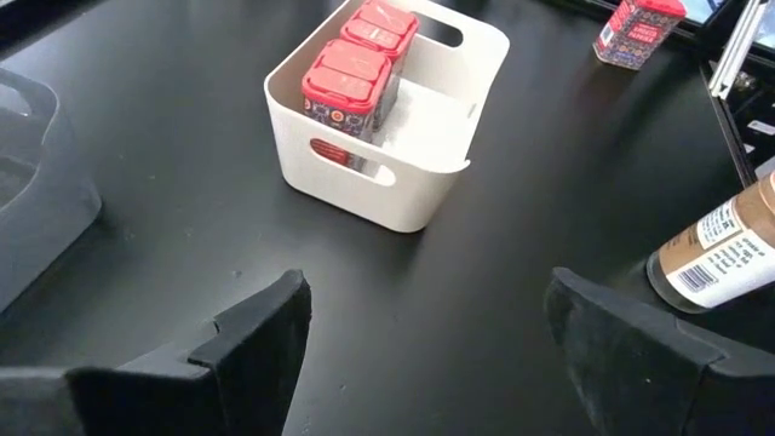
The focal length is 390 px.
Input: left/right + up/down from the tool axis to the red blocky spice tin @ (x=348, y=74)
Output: Left: 3.9 cm / up: 5.9 cm
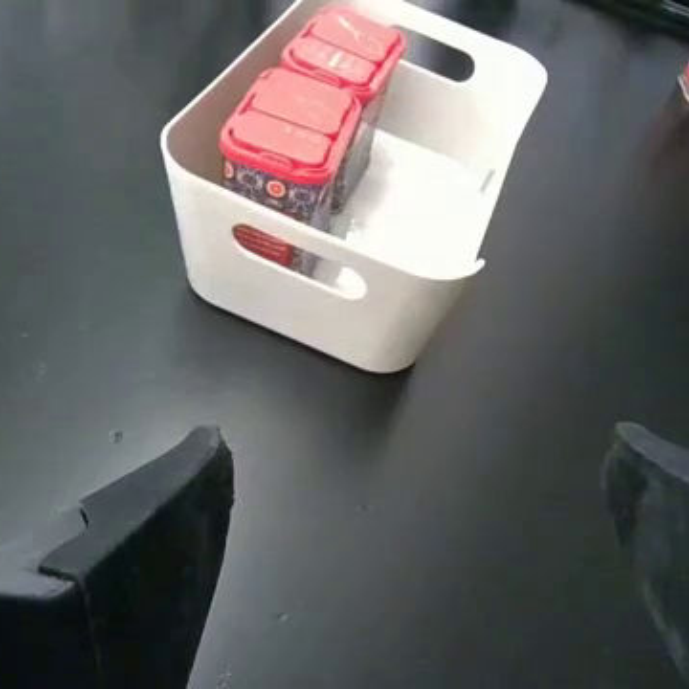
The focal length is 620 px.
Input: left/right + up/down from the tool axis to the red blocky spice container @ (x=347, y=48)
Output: Left: 1.7 cm / up: 9.1 cm
